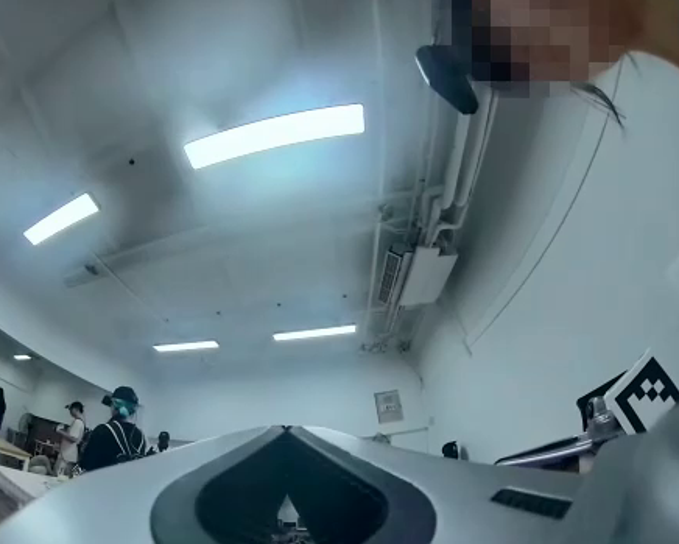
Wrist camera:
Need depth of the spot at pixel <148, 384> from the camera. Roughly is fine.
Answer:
approx. 3.8 m
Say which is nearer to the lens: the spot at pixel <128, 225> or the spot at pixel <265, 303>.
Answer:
the spot at pixel <128, 225>
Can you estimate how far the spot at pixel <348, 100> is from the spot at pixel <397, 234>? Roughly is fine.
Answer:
approx. 1.6 m
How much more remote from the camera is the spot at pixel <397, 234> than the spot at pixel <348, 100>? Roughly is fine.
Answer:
approx. 0.9 m
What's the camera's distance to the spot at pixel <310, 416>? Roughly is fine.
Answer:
approx. 3.7 m
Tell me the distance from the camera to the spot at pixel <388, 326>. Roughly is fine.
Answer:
approx. 4.0 m
